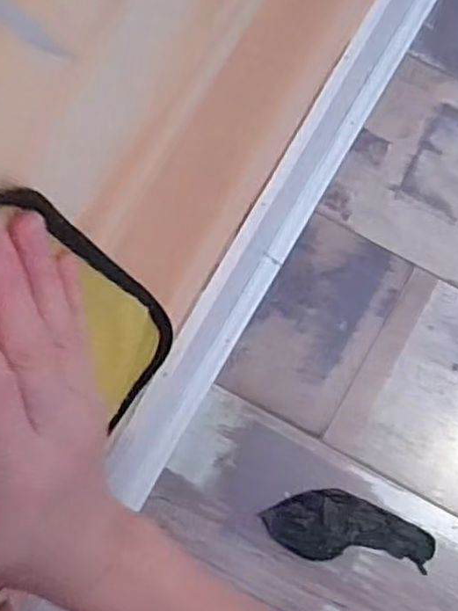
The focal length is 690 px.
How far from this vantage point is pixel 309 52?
1.516 ft

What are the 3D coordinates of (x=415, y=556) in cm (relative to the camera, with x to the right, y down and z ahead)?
(15.2, 20.4, 53.6)

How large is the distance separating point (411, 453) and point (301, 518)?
10.6cm

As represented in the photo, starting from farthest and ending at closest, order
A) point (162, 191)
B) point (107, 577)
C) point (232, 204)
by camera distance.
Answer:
1. point (232, 204)
2. point (162, 191)
3. point (107, 577)

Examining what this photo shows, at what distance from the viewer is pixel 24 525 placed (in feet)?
0.87

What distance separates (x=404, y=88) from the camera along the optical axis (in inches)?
24.59

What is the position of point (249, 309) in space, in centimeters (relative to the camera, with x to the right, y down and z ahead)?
(1.8, 0.4, 58.8)

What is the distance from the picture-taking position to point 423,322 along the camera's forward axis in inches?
22.84

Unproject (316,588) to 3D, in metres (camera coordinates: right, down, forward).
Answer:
(0.071, 0.230, 0.538)

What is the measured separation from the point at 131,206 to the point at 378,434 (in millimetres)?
330

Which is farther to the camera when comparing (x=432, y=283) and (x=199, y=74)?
(x=432, y=283)

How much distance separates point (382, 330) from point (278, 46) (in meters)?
0.27

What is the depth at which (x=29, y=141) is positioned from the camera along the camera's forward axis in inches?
9.24

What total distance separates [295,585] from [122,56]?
432mm

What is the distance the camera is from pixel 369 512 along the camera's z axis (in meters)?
0.55

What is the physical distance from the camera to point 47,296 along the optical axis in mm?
254

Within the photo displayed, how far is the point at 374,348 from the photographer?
1.902 feet

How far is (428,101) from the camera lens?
2.036 ft

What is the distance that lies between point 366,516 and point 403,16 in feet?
1.43

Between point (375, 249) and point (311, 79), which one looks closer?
point (311, 79)

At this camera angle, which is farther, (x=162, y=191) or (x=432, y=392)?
(x=432, y=392)

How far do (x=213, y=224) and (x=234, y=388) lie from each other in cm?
17.7

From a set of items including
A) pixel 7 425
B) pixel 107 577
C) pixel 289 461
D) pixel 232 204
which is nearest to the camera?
pixel 7 425
